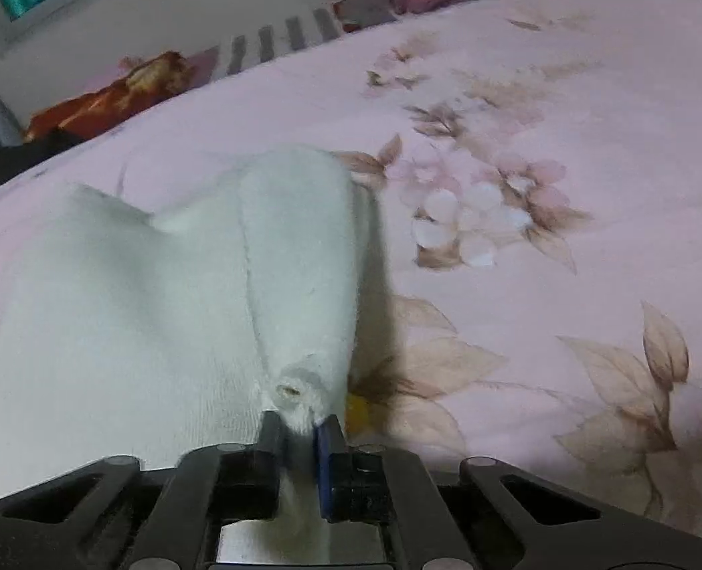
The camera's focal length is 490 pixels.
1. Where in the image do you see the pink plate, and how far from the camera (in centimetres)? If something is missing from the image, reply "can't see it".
can't see it
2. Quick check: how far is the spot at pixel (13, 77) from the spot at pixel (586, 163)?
Measured point to point, the spot at pixel (13, 77) and the spot at pixel (586, 163) are 219 cm apart.
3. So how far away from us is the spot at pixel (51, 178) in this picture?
In this image, the depth of the spot at pixel (51, 178) is roughly 44 cm.
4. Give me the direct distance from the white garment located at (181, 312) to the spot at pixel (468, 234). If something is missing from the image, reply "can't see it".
Measured in 3D, the distance from the white garment located at (181, 312) to the spot at pixel (468, 234) is 14 cm.
